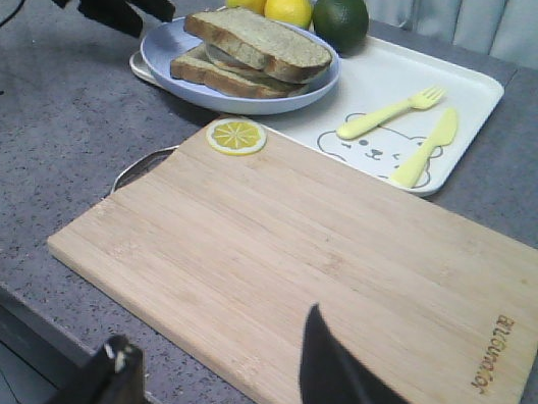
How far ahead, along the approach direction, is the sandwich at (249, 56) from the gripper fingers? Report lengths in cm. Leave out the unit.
43.6
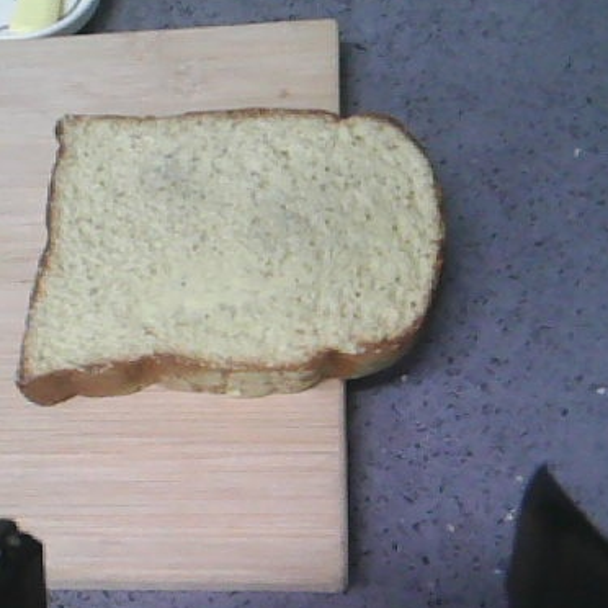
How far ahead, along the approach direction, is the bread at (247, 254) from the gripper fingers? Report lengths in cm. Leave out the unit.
17.4
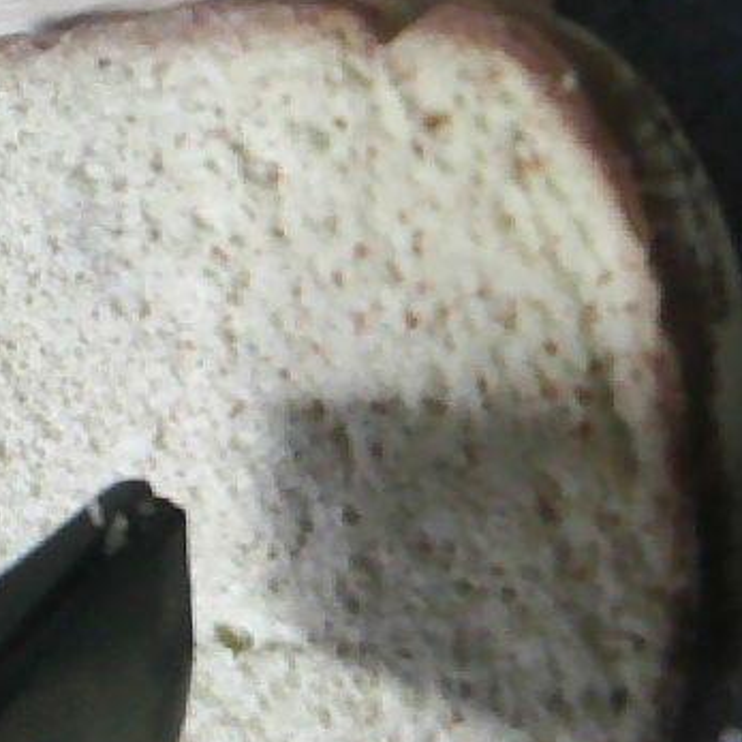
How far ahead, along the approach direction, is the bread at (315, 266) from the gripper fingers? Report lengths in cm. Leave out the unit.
1.9
